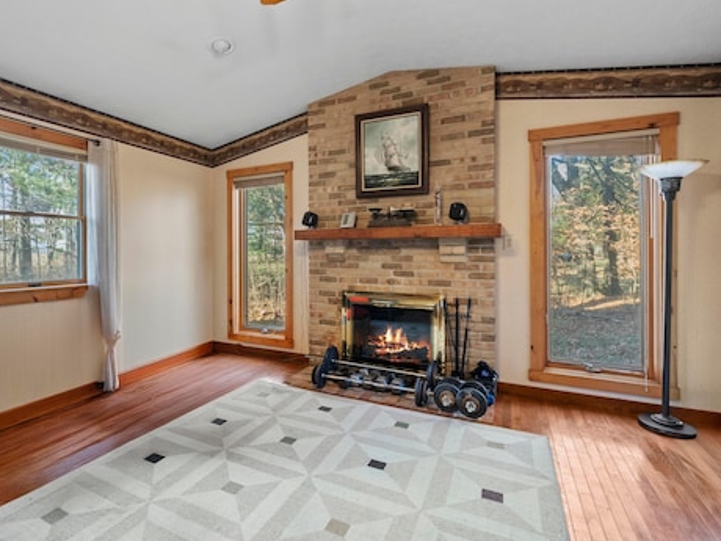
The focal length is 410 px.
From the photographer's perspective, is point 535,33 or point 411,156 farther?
point 411,156

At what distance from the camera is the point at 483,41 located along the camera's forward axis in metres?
3.19

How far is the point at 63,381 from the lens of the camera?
329 cm

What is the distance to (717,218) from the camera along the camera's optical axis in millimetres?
3321

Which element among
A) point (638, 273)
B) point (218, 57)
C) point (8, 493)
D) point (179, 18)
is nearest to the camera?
point (8, 493)

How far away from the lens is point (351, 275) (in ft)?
13.9

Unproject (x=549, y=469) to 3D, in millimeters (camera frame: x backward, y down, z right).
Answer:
(-2611, 1189, 1111)

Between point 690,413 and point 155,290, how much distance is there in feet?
15.8

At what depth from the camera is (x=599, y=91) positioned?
353 cm

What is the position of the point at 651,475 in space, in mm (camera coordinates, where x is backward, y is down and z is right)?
(-2599, 1192, 1670)

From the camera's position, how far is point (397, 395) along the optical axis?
12.2ft

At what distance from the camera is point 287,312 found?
4736 mm

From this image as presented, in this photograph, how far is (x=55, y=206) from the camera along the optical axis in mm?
3313

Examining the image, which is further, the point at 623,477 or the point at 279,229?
the point at 279,229

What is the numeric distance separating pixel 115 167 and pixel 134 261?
934 mm

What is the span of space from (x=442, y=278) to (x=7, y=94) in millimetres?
3803

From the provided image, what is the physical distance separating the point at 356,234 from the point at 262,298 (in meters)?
1.67

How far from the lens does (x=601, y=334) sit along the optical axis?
369 centimetres

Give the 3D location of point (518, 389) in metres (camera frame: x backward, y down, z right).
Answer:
(-3.85, 1.06, 1.38)

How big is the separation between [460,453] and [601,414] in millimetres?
1490

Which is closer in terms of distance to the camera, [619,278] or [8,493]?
[8,493]

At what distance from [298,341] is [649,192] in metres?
3.53

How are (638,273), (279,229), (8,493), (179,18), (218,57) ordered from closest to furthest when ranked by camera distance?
1. (8,493)
2. (179,18)
3. (218,57)
4. (638,273)
5. (279,229)
